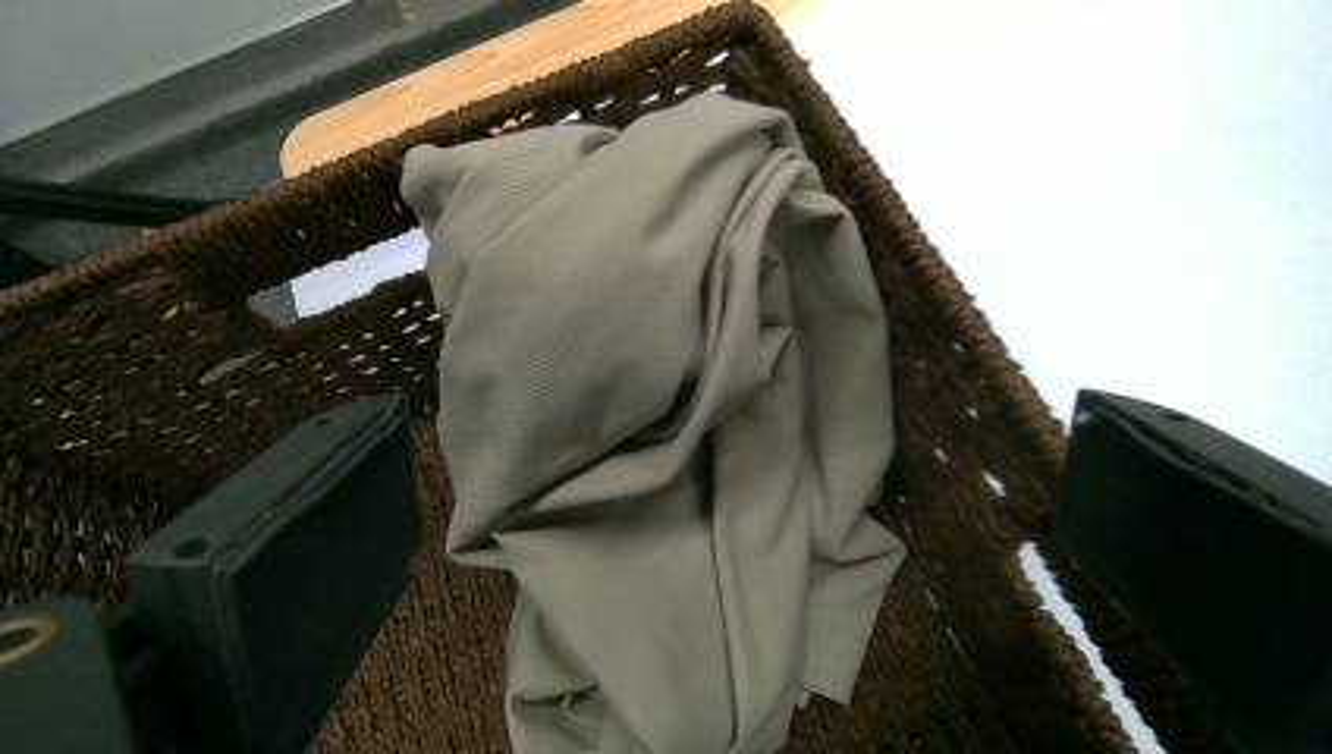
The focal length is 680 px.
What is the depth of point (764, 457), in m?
0.191
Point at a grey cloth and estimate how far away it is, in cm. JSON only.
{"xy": [667, 416], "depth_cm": 16.0}
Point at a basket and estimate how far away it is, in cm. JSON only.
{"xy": [155, 381], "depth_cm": 20.9}
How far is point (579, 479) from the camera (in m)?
0.164
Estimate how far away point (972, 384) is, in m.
0.146
